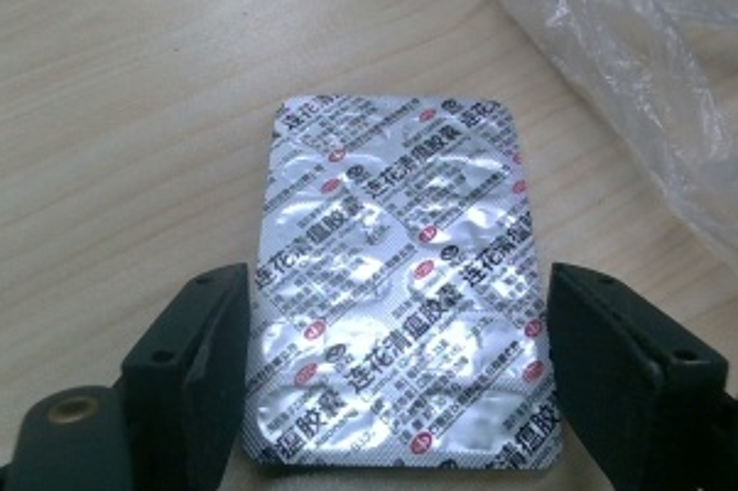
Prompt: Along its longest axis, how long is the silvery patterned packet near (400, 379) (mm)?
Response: Probably 78 mm.

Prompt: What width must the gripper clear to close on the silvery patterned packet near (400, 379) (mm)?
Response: I'd put it at 50 mm.

